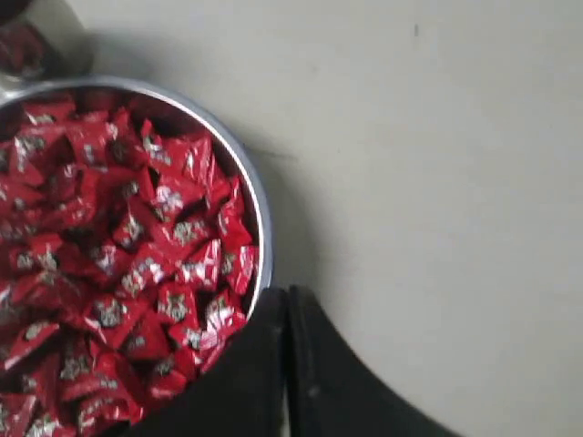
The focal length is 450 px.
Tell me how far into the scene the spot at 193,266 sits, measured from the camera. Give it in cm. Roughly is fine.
26
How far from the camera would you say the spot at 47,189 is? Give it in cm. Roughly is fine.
27
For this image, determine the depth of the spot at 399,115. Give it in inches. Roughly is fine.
12
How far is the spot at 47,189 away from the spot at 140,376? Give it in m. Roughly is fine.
0.12
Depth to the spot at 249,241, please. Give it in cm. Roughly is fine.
26
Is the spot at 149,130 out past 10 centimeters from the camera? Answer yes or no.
yes
